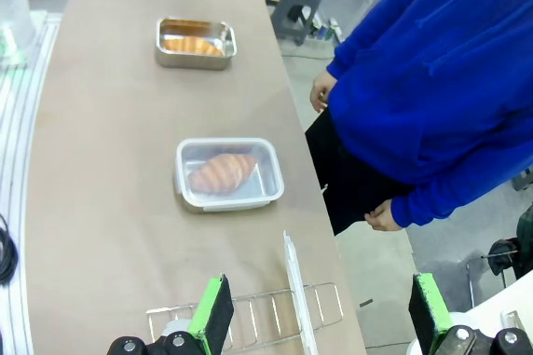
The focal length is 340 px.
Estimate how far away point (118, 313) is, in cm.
45.8
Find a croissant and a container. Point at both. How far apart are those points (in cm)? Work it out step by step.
Croissant: pixel (226, 170), depth ≈ 61.3 cm
Container: pixel (264, 186), depth ≈ 66.4 cm
Difference in the image plane ≈ 7.1 cm
Depth difference = 66.4 - 61.3 = 5.1 cm
Straight-line distance = √(difference in the image plane² + depth difference²) = √(7.1² + 5.1²) = 8.7 cm
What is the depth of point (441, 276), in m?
1.967
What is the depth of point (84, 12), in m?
0.680
